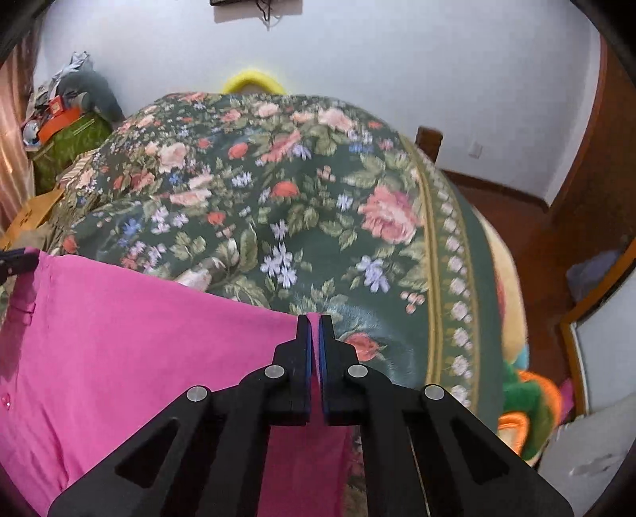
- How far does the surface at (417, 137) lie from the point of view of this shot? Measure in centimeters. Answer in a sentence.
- The surface at (417, 137) sits 57.3 cm from the camera.
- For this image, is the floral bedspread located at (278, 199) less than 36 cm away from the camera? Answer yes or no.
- Yes
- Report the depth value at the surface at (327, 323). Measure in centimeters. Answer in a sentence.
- Relative to the camera, the surface at (327, 323) sits at a depth of 11.1 cm.
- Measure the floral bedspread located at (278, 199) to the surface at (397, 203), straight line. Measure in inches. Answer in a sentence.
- The Euclidean distance from the floral bedspread located at (278, 199) to the surface at (397, 203) measures 4.0 in.
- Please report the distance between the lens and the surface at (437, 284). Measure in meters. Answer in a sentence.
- In this image, the depth of the surface at (437, 284) is roughly 0.155 m.
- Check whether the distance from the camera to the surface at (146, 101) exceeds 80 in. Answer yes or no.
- No
